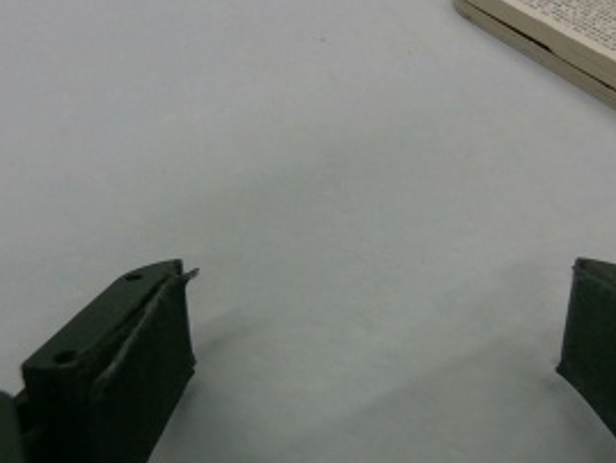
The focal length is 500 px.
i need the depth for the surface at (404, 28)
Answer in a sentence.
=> The distance from the camera to the surface at (404, 28) is 162 millimeters.
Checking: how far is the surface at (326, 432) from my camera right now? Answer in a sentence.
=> The image puts the surface at (326, 432) at a depth of 99 millimeters.
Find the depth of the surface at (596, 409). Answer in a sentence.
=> The surface at (596, 409) has a depth from the camera of 78 millimeters.
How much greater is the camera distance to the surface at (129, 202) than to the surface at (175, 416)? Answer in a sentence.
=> Along the optical axis, the surface at (129, 202) is offset behind the surface at (175, 416) by 27 millimeters.
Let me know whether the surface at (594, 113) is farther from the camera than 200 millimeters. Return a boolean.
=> False
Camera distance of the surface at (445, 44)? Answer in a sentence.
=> The surface at (445, 44) appears at a camera distance of 158 millimeters.
